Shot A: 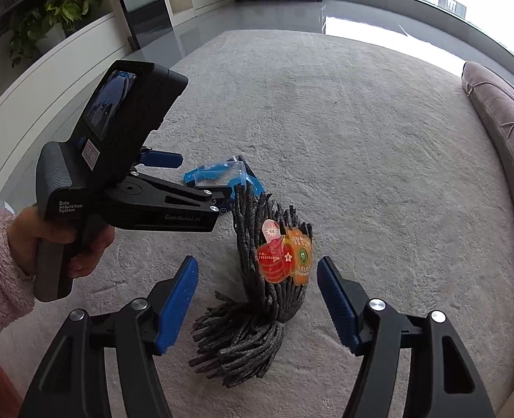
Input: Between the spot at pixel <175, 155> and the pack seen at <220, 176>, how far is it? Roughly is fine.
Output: ~6 cm
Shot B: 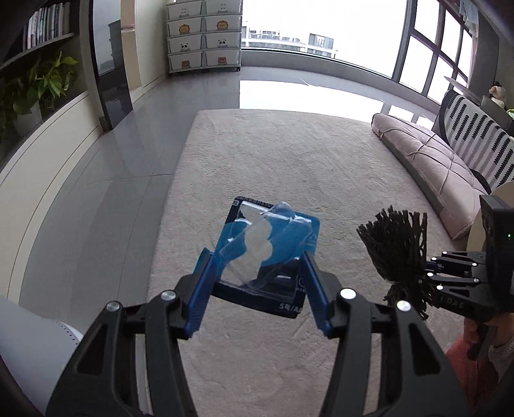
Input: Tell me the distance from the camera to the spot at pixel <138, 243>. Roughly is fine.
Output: ~36 cm
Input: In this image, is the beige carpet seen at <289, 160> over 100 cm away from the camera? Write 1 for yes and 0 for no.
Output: 0
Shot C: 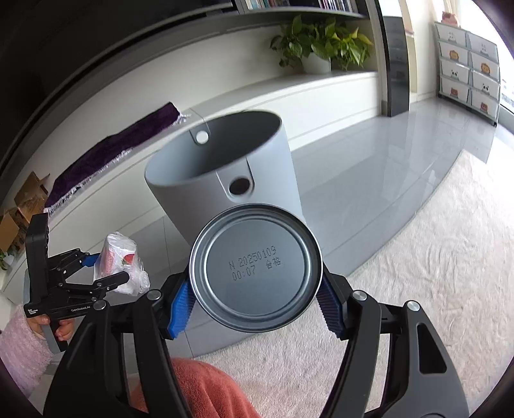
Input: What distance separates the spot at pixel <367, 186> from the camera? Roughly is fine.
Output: ~52 cm
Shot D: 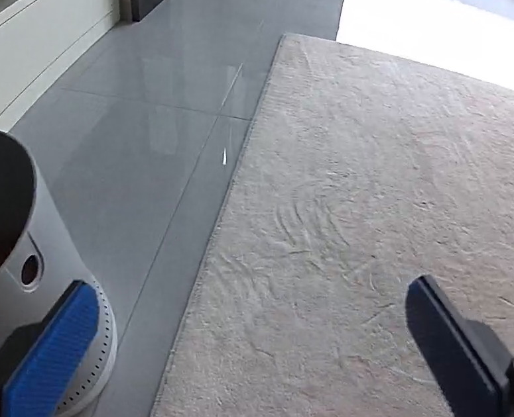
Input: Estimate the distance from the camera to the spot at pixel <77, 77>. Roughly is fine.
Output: ~89 cm
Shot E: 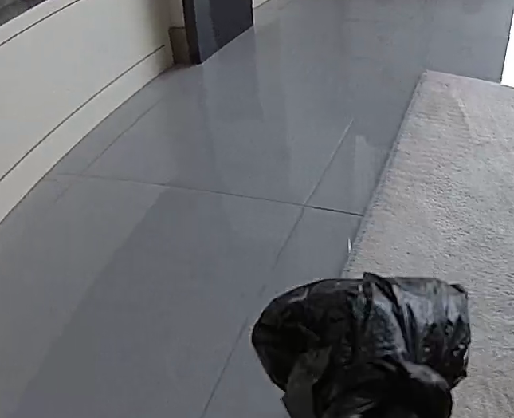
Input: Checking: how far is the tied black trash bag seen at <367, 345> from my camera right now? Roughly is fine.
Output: ~10 cm
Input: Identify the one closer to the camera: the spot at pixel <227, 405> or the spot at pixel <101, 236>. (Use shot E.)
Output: The spot at pixel <227, 405>
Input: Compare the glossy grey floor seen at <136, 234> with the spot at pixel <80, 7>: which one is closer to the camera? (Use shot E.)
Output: The glossy grey floor seen at <136, 234>
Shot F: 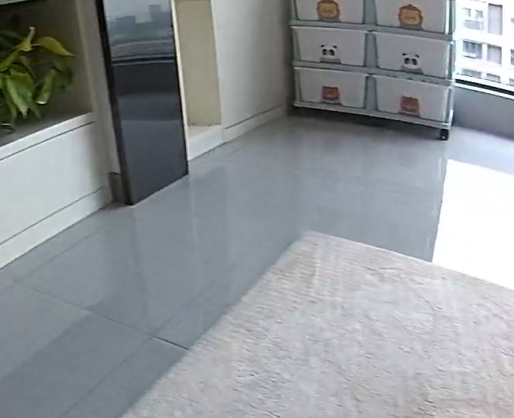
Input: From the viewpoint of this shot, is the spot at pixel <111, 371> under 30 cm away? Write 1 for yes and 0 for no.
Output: 0
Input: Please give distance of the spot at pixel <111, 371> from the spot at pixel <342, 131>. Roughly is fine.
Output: ~142 cm
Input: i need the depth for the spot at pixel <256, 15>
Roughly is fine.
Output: ~171 cm
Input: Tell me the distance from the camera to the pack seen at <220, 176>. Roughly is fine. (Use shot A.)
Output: ~26 cm
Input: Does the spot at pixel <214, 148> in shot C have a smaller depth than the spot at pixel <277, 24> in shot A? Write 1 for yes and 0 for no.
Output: 1
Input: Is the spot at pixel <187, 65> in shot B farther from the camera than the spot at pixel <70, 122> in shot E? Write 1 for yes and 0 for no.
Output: 1
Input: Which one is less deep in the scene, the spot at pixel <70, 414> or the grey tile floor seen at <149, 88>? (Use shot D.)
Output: The spot at pixel <70, 414>
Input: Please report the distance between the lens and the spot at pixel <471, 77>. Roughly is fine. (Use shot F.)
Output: ~216 cm
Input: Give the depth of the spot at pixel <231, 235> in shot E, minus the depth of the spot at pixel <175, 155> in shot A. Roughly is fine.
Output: 30 cm
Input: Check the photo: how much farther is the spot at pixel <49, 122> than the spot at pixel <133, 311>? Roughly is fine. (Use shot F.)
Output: ~26 cm
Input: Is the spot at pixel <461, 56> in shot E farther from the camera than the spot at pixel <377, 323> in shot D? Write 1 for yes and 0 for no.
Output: 1
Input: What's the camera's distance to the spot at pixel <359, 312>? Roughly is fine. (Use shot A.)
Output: ~7 cm
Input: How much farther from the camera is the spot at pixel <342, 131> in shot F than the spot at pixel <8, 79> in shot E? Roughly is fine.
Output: 119 cm
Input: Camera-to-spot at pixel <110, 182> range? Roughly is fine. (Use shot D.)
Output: ~69 cm
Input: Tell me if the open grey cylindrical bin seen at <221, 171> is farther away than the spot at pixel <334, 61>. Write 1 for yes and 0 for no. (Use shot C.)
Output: 0
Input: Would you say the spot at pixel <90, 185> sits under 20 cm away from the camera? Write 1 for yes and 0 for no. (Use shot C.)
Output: 0
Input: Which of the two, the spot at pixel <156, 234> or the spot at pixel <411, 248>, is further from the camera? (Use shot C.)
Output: The spot at pixel <156, 234>
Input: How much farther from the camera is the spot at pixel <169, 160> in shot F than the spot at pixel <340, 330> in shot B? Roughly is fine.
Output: 123 cm
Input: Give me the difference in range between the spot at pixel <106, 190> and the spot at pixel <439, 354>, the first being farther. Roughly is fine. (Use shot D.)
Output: ~58 cm
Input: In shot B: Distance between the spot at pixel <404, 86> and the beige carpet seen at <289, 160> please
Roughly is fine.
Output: ~293 cm
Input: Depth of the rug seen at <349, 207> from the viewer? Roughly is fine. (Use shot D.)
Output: ~69 cm
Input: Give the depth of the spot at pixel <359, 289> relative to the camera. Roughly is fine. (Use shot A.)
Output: ~9 cm
